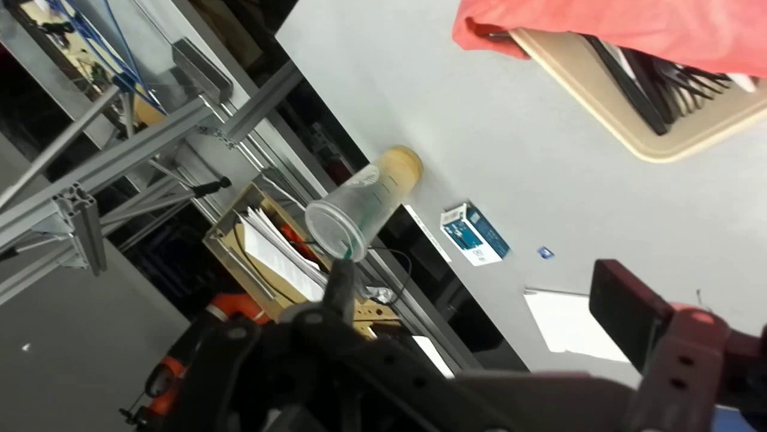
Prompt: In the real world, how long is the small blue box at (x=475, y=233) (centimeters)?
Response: close to 11.0 centimeters

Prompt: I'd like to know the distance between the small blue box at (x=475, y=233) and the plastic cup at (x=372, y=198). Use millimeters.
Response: Close to 178 millimeters.

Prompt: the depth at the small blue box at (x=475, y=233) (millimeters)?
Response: 663 millimeters, roughly.

